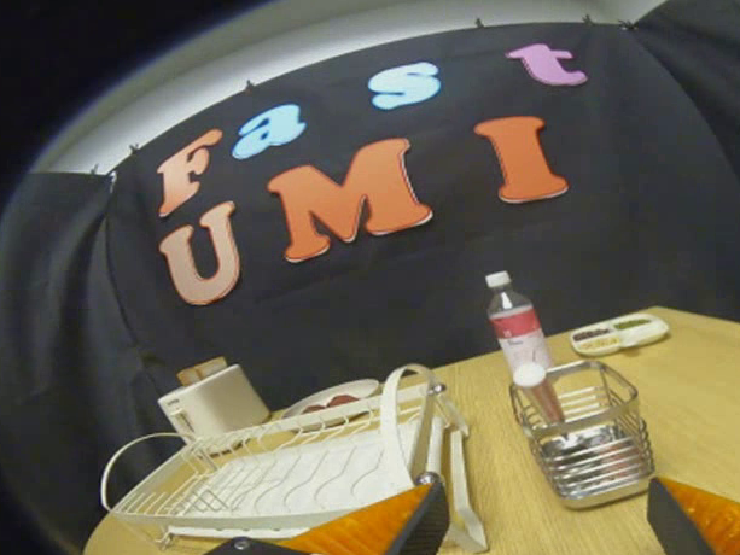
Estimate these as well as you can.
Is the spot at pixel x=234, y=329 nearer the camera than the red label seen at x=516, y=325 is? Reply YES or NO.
NO
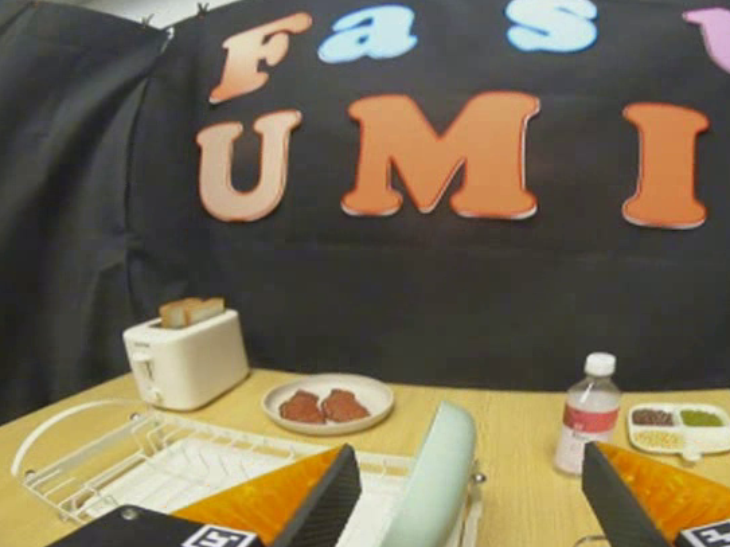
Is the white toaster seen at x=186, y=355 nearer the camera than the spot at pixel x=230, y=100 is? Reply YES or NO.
YES
